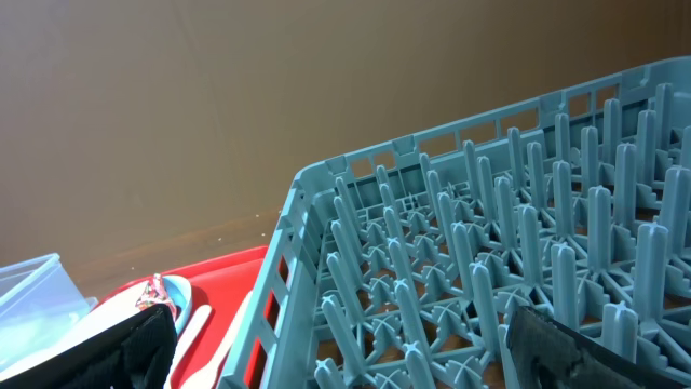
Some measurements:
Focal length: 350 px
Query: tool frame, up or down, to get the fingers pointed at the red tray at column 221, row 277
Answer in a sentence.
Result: It's down in the gripper's frame.
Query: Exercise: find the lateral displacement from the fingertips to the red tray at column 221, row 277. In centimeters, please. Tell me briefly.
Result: Just about 17.2 cm to the left.
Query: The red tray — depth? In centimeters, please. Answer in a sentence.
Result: That's 49.2 cm.
